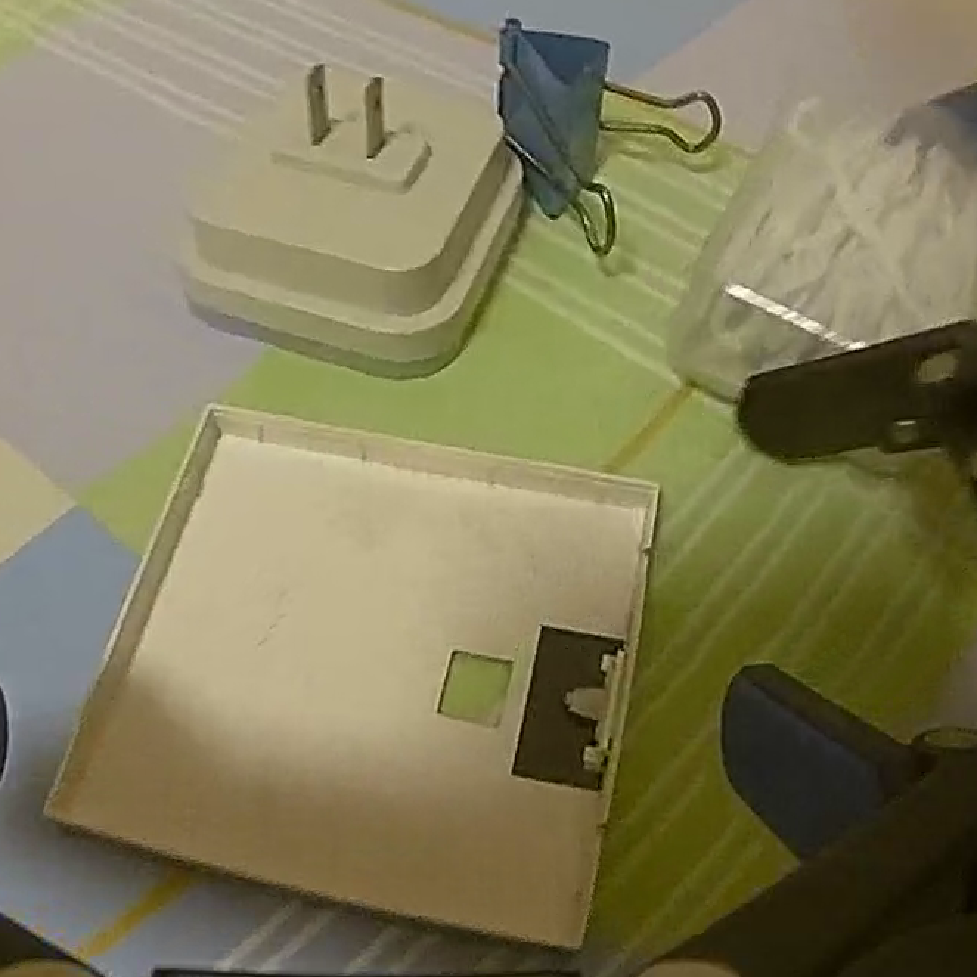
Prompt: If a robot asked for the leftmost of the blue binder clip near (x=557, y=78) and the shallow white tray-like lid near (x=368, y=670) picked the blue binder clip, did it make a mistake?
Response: Yes

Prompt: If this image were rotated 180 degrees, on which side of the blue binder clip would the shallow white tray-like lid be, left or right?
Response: Right

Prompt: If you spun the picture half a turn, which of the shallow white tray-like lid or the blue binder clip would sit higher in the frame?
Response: The shallow white tray-like lid

